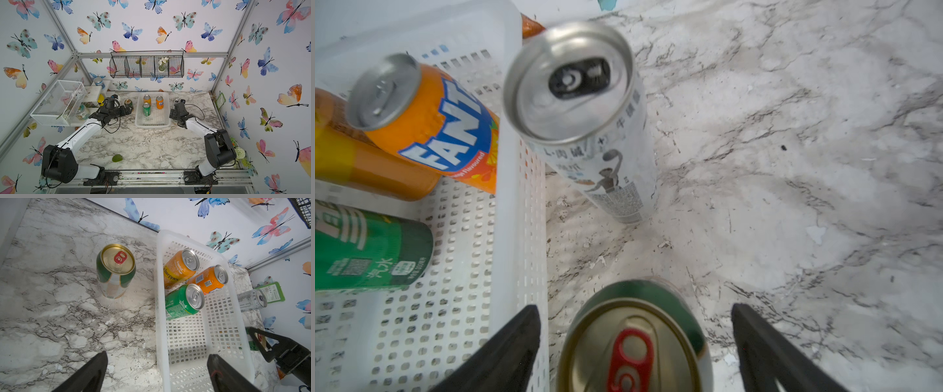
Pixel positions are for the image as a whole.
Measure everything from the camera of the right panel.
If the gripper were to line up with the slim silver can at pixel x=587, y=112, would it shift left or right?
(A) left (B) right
(A)
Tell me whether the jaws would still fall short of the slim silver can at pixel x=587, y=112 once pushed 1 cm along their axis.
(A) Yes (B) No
(A)
